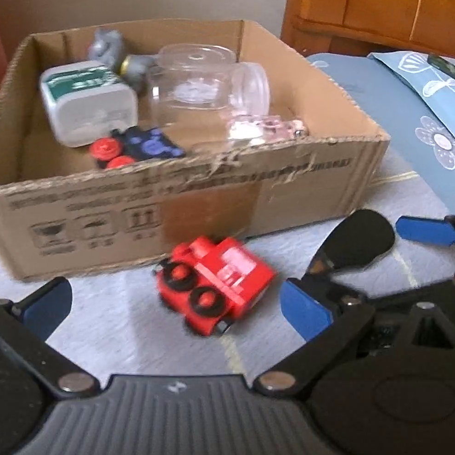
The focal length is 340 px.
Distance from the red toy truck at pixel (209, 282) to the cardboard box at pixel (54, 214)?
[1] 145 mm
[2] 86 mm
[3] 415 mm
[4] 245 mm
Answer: 2
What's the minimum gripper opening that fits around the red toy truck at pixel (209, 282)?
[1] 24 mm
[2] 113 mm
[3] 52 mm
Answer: 3
